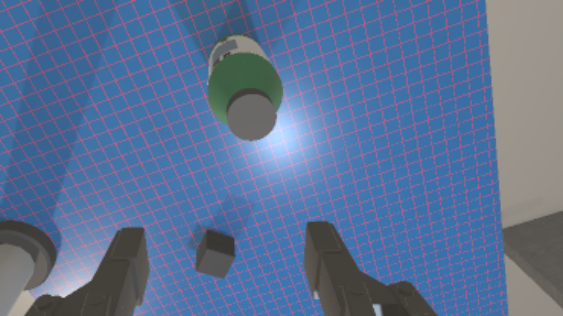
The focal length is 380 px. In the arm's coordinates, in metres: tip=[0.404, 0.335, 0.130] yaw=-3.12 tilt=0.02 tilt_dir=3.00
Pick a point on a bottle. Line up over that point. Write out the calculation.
Bottle: at (247, 76)
Where the gripper would land: (220, 113)
Error right in the picture ≈ 0.018 m
Error up in the picture ≈ 0.039 m
Picture right, in the arm's axes = (cos(yaw), sin(yaw)) = (cos(-3.12), sin(-3.12)) = (-1.000, -0.022)
Picture up, in the arm's axes = (-sin(yaw), cos(yaw)) = (0.022, -1.000)
Move = error right * picture right + error up * picture up = 0.018 * (-1.000, -0.022) + 0.039 * (0.022, -1.000) = (-0.017, -0.039) m
New position = tip + move = (0.404, 0.335) + (-0.017, -0.039) = (0.387, 0.296) m
Distance to move = sqrt((-0.017)^2 + (-0.039)^2) = 0.043 m
Already lined up (within 0.02 m)? 0.043 >= 0.02, so no
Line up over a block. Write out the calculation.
Block: at (215, 254)
Where the gripper would land: (220, 113)
Error right in the picture ≈ -0.009 m
Error up in the picture ≈ -0.190 m
Picture right, in the arm's axes = (cos(yaw), sin(yaw)) = (cos(-3.12), sin(-3.12)) = (-1.000, -0.022)
Picture up, in the arm's axes = (-sin(yaw), cos(yaw)) = (0.022, -1.000)
Move = error right * picture right + error up * picture up = -0.009 * (-1.000, -0.022) + (-0.190) * (0.022, -1.000) = (0.005, 0.190) m
New position = tip + move = (0.404, 0.335) + (0.005, 0.190) = (0.409, 0.525) m
Distance to move = sqrt(0.005^2 + 0.190^2) = 0.190 m
Already lined up (within 0.02 m)? 0.190 >= 0.02, so no
